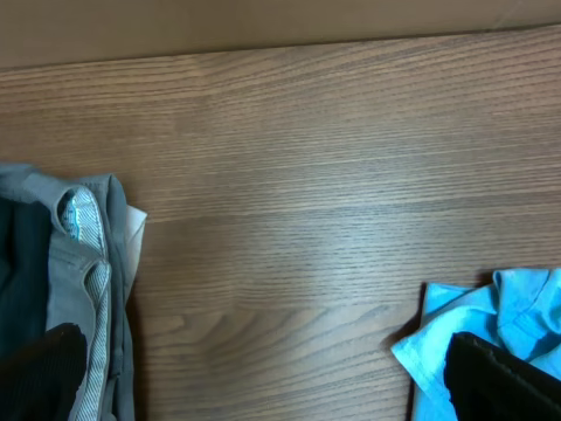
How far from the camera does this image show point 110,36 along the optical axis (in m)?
0.338

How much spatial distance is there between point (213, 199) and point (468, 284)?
0.247 meters

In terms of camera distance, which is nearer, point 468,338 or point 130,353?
point 468,338

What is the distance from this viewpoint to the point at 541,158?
365 mm

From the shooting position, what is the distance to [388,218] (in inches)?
14.06

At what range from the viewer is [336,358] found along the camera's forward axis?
341mm

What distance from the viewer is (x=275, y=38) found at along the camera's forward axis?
0.366 meters

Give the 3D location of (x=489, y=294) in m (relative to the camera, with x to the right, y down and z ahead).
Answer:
(0.180, 0.072, 0.332)

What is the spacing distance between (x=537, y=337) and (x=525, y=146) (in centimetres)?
17.4

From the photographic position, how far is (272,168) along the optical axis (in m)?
0.362

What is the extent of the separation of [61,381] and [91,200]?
0.209m

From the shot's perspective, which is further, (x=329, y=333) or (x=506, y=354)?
(x=329, y=333)

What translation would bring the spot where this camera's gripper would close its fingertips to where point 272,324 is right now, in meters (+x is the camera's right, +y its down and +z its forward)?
(-0.003, 0.069, 0.249)

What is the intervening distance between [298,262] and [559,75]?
0.312 metres

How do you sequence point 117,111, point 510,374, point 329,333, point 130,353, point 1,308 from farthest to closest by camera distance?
point 117,111
point 329,333
point 130,353
point 1,308
point 510,374

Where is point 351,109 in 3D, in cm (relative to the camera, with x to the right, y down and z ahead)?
(6.8, -9.8, 37.0)

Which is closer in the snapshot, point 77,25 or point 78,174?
point 77,25

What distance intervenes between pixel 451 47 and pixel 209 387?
1.305ft

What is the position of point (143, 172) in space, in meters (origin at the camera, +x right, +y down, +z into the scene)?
(-0.132, -0.037, 0.361)

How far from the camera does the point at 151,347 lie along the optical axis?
0.341 metres

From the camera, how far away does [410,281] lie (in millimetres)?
350

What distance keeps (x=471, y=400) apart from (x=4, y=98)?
455 millimetres

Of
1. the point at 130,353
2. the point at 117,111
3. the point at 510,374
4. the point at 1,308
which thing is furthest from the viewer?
the point at 117,111

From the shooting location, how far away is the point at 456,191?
1.184ft

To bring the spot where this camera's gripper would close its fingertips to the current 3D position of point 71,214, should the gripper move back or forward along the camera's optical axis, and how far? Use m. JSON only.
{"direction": "forward", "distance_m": 0.180}

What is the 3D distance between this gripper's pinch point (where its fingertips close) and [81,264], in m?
0.204

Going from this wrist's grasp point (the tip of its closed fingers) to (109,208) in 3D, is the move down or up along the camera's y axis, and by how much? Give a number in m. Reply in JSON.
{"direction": "up", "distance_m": 0.035}
